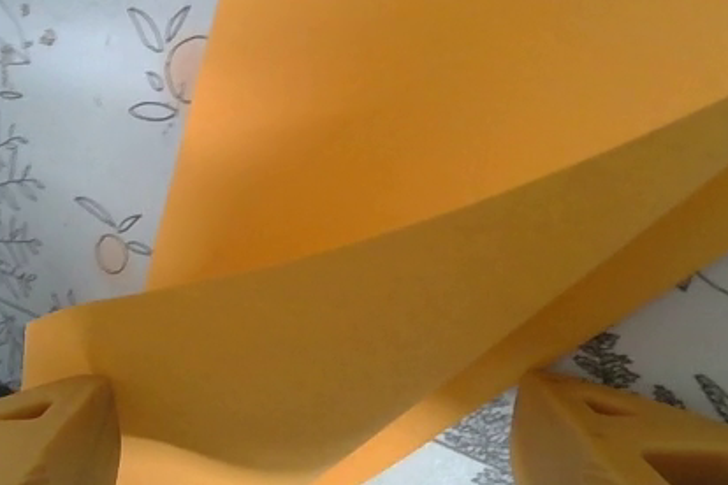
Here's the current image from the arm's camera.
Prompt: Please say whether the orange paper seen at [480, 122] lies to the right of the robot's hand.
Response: Yep.

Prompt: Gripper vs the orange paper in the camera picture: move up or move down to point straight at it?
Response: up

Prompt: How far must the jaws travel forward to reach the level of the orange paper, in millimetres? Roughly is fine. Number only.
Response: 12

